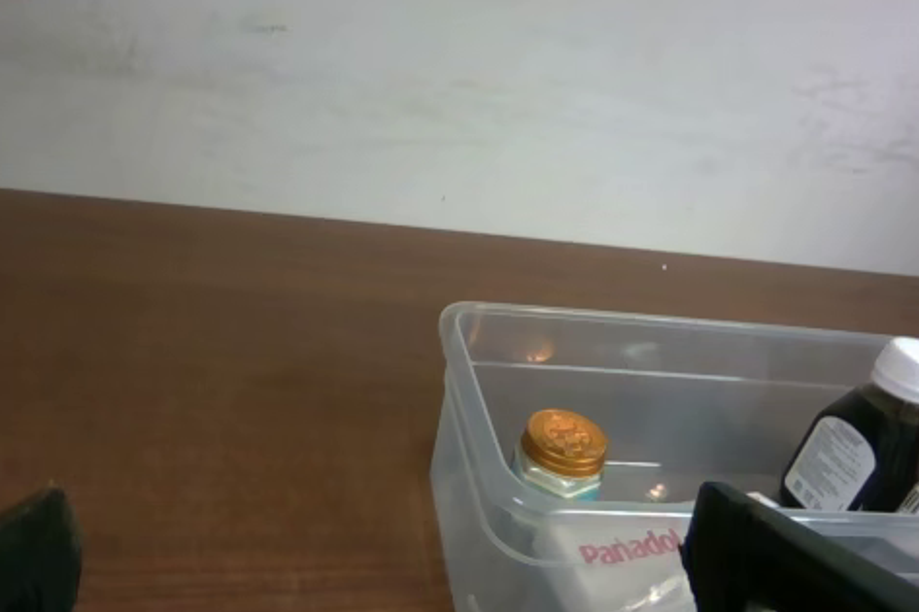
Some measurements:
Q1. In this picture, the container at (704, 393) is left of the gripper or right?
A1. Right, no doubt.

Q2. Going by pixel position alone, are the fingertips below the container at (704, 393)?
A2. Yes.

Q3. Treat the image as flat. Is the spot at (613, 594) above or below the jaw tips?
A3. The spot at (613, 594) appears below the jaw tips in the image.

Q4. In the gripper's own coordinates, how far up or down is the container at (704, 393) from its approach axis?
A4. Go 13.0 centimetres down.

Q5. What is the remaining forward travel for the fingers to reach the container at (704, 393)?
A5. Close to 22.0 centimetres.

